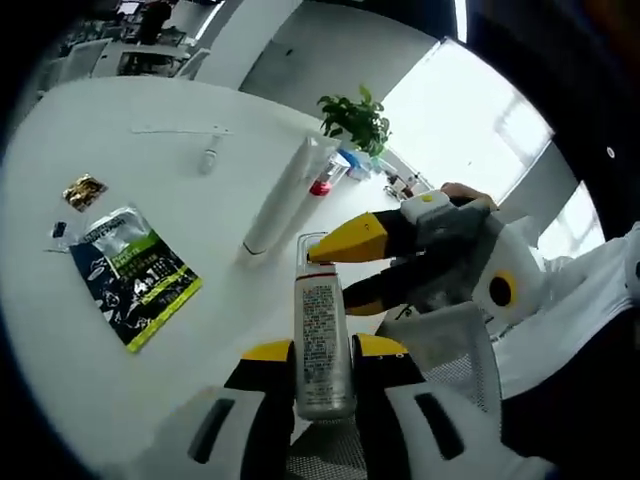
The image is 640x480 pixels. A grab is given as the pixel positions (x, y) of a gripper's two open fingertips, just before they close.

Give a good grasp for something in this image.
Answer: [[196, 160], [217, 166]]

